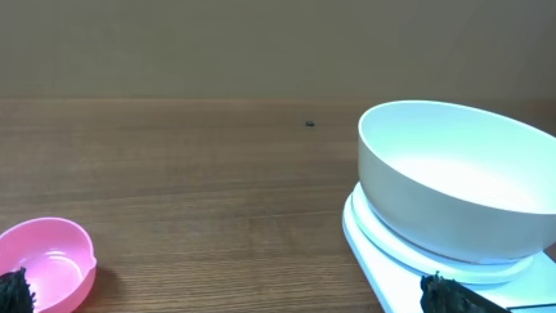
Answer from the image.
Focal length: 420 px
Given the white bowl near (x=476, y=183) and the point near (x=44, y=265), return the one closer to the camera. point near (x=44, y=265)
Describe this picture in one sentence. A large white bowl sits on a white base at the right of a brown wooden surface, with a small pink cup-like container at the lower left.
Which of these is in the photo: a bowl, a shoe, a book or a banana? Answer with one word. Bowl
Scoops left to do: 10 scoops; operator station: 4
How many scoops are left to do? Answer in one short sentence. There are 10 scoops left to do.
Need the farther of the spot at pixel (x=89, y=174) and the white scale near (x=388, y=265) from the camera. spot at pixel (x=89, y=174)
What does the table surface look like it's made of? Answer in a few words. Brown wood
